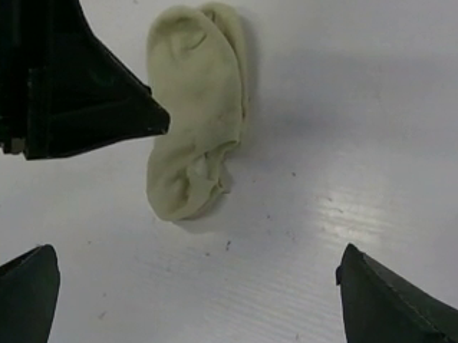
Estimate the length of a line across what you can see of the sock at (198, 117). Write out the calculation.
Physical size ≈ 15.4 cm
Edge pixels: (198, 6), (198, 215)
Apparent size = 215 - 6 = 209 px
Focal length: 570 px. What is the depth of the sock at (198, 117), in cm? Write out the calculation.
Distance = focal length * physical size / apparent size = 570 * 15.4 / 209 = 42.0 cm
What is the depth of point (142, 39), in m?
0.450
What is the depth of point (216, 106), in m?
0.399
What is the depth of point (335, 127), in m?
0.358
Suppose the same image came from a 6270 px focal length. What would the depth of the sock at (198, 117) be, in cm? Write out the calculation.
Distance = focal length * physical size / apparent size = 6270 * 15.4 / 209 = 462.0 cm
